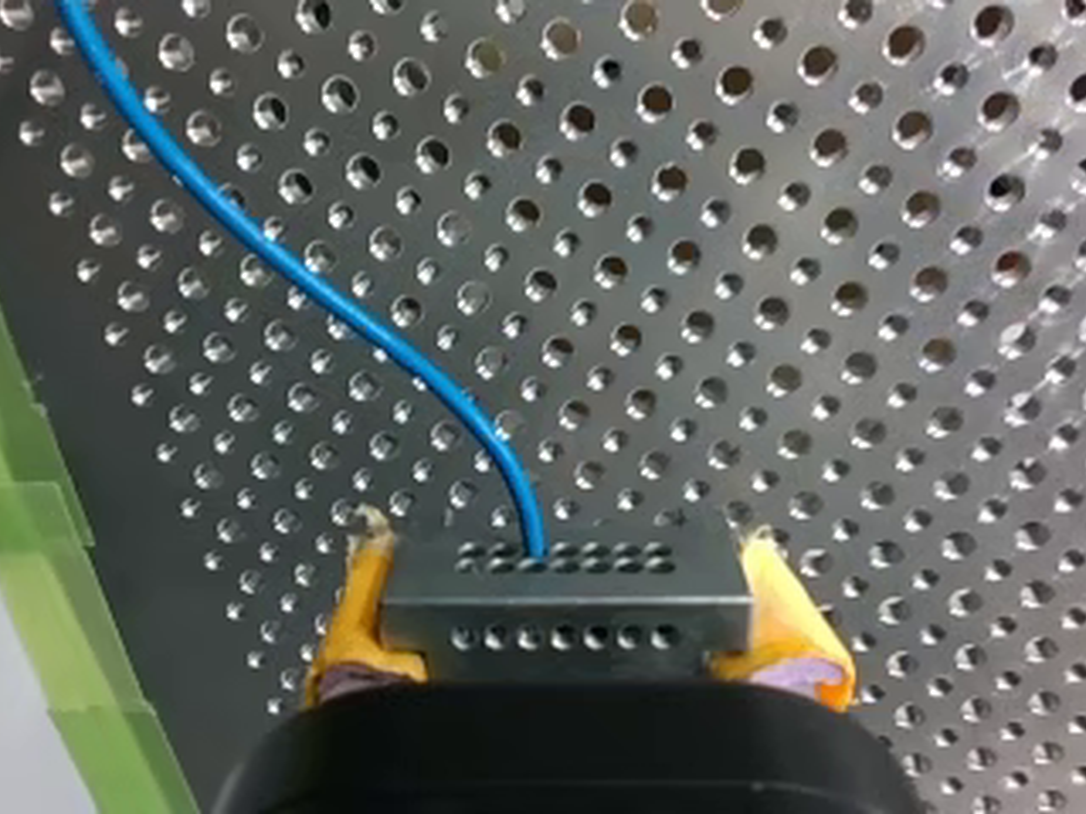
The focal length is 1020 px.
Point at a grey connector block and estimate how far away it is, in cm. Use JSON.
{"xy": [565, 612], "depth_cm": 11.2}
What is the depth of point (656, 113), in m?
0.26
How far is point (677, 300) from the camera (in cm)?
27.9
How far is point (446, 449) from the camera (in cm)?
30.8
